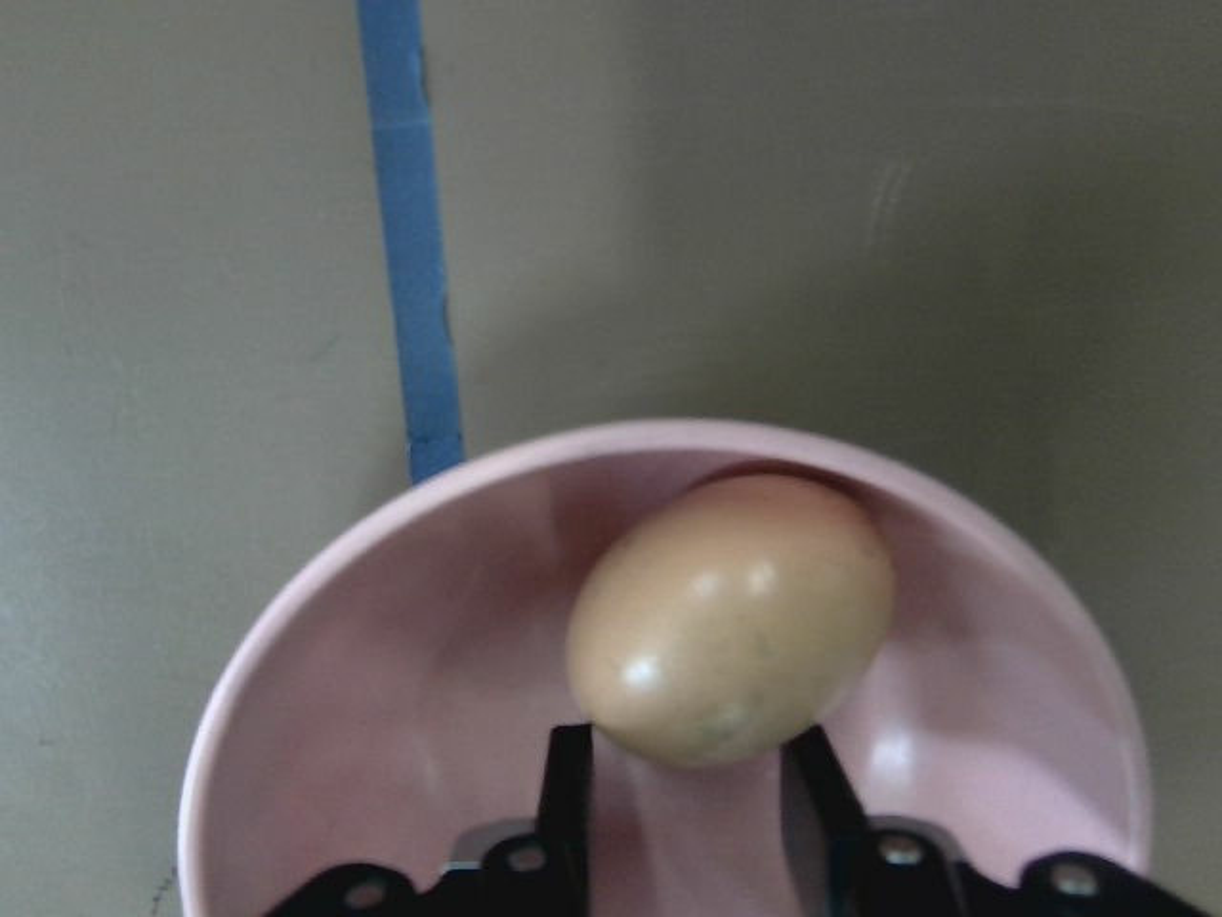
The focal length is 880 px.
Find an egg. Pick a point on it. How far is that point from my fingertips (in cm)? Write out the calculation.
Where the fingertips would meet: at (684, 778), depth: about 16.0 cm
Egg: at (736, 612), depth: about 13.5 cm
Forward = object depth - fingertip depth = 13.5 - 16.0 = -2.5 cm
Right of the fingertips: about 0.6 cm
Down from the fingertips: about -3.5 cm
Distance = sqrt(forward^2 + right^2 + down^2) = sqrt((-2.5)^2 + 0.6^2 + (-3.5)^2) = 4.3 cm
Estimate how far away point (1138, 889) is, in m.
0.102
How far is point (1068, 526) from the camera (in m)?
0.172
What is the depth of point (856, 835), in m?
0.119
